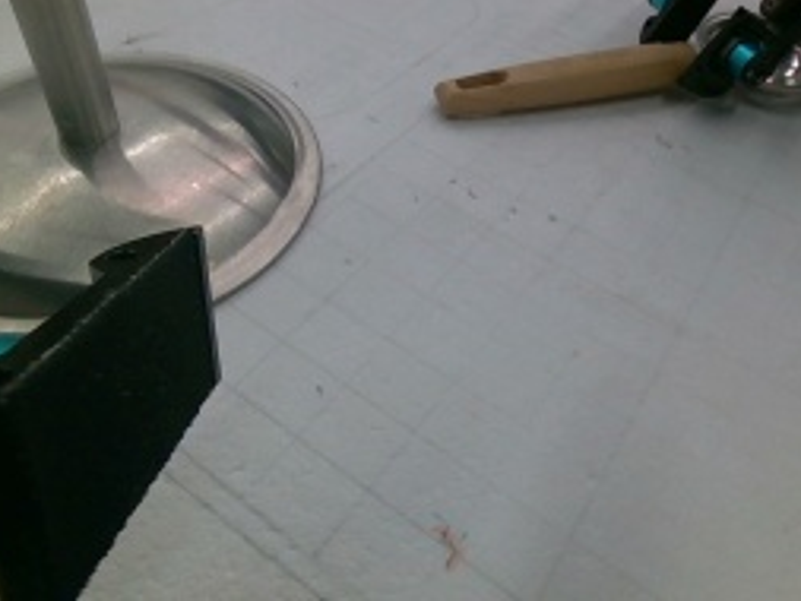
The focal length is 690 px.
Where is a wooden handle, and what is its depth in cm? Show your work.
Position in the image: (625, 71)
Endpoints: (439, 98), (690, 63)
Span in pixels = √((690 - 439)² + (98 - 63)²) = 253 px
Real span ≈ 11.7 cm
Depth = focal length × real span / span in pixels = 690 × 11.7 / 253 = 31.9 cm
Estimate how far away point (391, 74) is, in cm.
32.3
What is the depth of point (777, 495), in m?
0.18
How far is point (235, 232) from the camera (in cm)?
22.8
